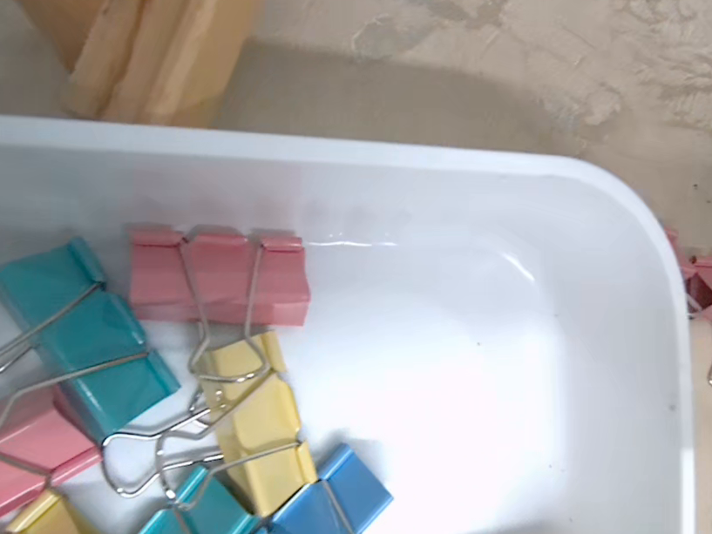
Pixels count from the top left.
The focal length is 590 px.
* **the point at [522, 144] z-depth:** 23.3 cm.
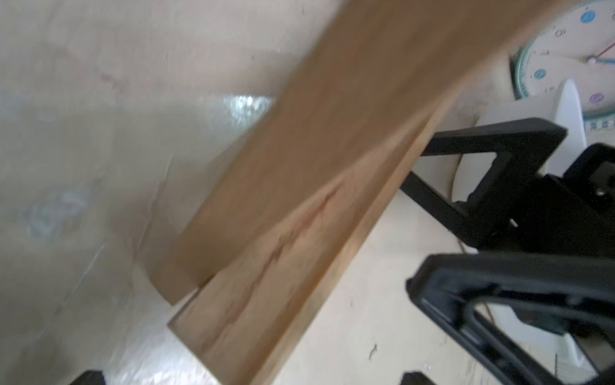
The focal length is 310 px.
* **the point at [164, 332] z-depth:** 10.8 cm.
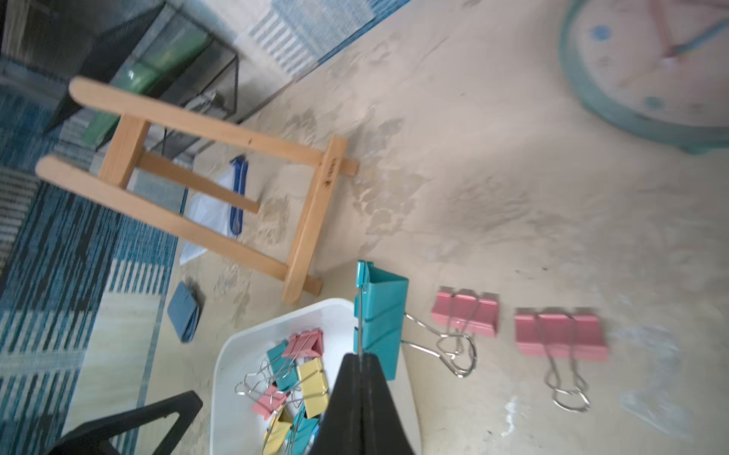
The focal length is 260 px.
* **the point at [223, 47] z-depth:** 46.8 cm.
